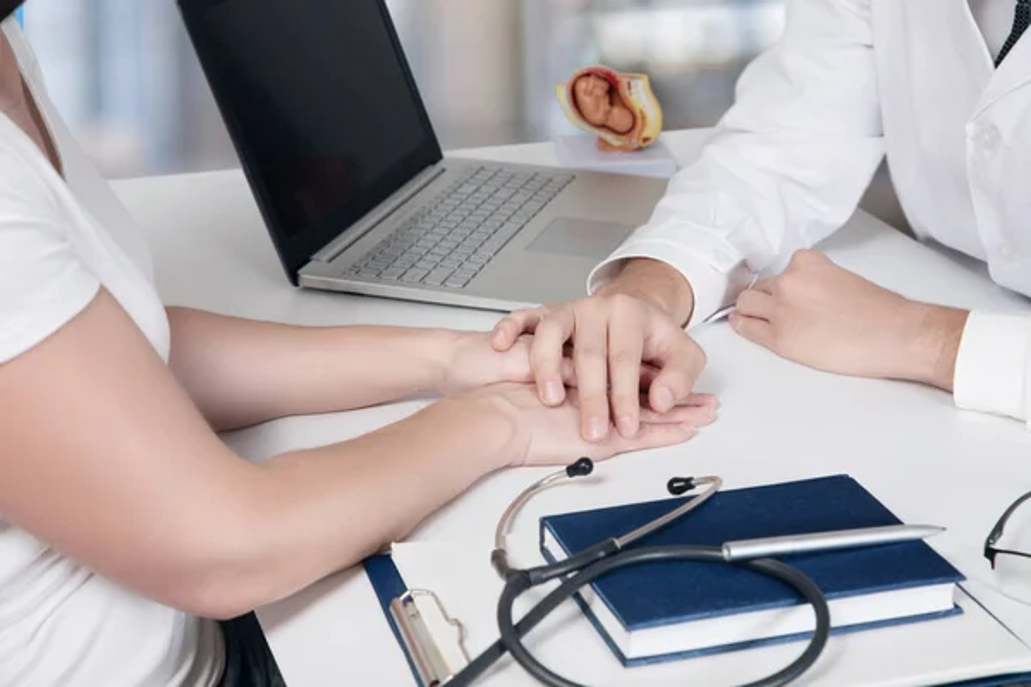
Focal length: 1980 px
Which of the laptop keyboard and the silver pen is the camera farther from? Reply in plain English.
Probably the laptop keyboard.
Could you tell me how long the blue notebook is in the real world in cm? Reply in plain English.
Best guess, 21.4 cm.
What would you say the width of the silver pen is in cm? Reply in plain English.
Around 0.9 cm across.
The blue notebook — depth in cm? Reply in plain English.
Roughly 103.8 cm from the viewpoint.
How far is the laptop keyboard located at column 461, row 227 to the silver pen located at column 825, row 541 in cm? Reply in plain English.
Around 61.1 cm.
